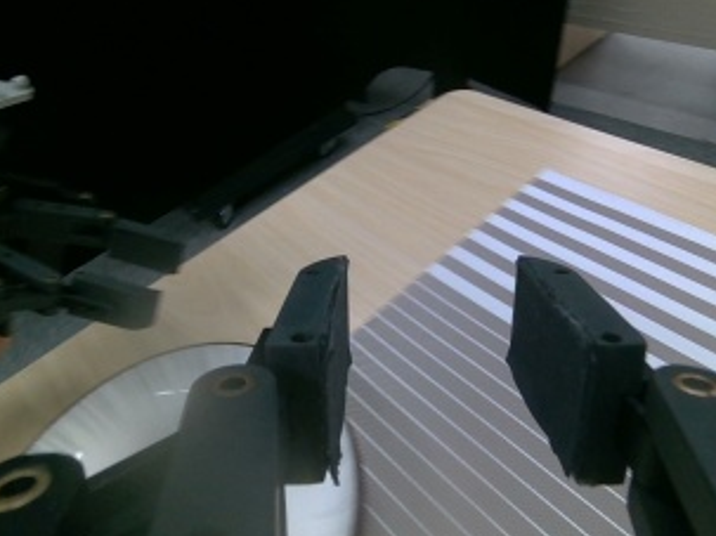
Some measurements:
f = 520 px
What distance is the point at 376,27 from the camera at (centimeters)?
152.8 cm
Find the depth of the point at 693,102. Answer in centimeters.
153.5 cm
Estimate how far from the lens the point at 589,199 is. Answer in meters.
0.391 m
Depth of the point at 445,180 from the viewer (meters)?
0.444 m
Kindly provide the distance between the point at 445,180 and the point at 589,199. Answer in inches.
4.7 in
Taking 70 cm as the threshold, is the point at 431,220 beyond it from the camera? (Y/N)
N
